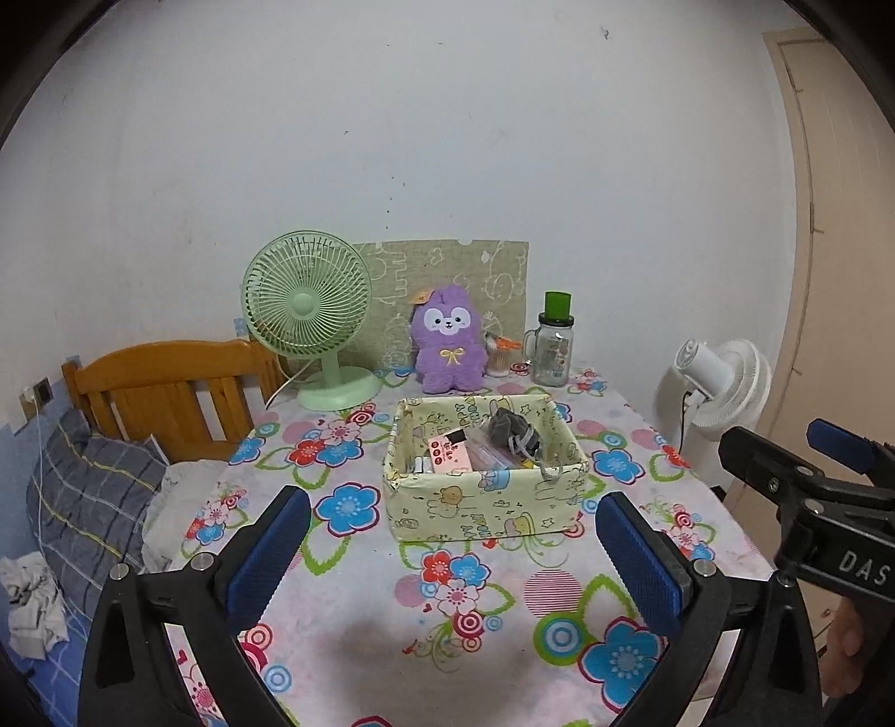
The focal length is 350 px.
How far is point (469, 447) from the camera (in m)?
0.38
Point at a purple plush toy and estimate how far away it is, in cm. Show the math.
Pixel: (448, 347)
Edges: (413, 345), (483, 335)
Span in the image = sqrt((483 - 413)^2 + (345 - 335)^2) = 71 px
Real span: about 14.0 cm
Depth = focal length * real span / span in the image = 350 * 14.0 / 71 = 69.0 cm
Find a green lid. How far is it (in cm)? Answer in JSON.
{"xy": [557, 305], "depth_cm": 61.6}
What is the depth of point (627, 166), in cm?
60.6
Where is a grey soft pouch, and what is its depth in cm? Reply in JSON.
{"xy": [509, 428], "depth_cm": 36.0}
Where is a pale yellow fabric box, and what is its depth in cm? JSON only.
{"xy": [487, 504], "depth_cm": 31.1}
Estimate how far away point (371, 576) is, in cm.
30.0
